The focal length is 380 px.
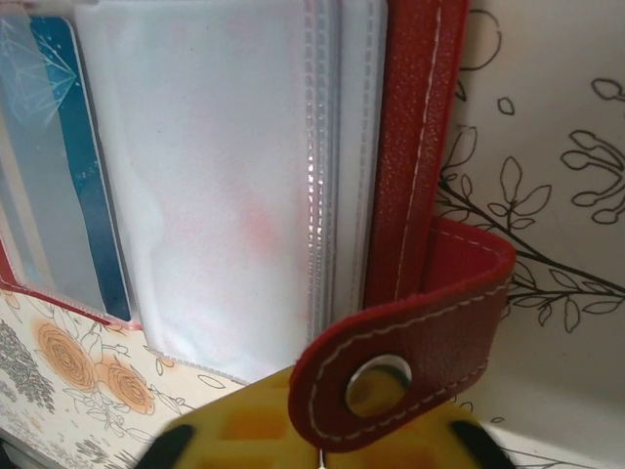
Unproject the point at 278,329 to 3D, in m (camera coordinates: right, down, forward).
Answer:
(-0.009, 0.023, 0.091)

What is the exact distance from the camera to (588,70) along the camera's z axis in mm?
55

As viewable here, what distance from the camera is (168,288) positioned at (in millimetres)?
102

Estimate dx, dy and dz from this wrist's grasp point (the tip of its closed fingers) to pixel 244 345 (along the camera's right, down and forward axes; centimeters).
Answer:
(-1.9, -0.7, 0.5)

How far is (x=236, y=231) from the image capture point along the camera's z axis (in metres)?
0.08

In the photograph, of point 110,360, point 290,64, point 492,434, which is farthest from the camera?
point 110,360

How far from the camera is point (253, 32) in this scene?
2.60 inches

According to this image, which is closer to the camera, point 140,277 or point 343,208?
point 343,208

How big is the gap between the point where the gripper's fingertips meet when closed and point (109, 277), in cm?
6.9

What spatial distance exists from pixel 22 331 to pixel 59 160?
0.434 feet

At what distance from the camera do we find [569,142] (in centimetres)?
5.9

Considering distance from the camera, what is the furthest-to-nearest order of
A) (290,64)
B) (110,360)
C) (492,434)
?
(110,360)
(492,434)
(290,64)

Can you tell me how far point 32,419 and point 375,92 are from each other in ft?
0.95

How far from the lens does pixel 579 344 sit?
0.233 ft

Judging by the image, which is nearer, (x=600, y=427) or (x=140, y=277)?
(x=600, y=427)

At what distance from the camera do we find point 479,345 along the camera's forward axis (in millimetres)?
62

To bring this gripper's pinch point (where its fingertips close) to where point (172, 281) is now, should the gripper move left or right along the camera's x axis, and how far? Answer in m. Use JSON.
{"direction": "left", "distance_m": 0.039}

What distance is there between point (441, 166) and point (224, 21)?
0.154 feet

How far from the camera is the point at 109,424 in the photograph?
18.5 centimetres

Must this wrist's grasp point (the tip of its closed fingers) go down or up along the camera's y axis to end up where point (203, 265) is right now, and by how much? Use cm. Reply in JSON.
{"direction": "up", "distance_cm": 2.8}

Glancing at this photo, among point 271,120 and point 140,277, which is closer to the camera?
point 271,120

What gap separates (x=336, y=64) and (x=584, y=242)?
5.2cm

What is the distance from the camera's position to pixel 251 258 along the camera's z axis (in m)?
0.09

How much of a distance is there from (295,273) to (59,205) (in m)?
0.08

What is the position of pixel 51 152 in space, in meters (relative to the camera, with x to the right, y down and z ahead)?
(-0.071, -0.022, 0.102)

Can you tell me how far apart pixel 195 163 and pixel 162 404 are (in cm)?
11.6

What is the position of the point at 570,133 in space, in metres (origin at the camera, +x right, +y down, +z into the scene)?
(0.040, -0.016, 0.059)
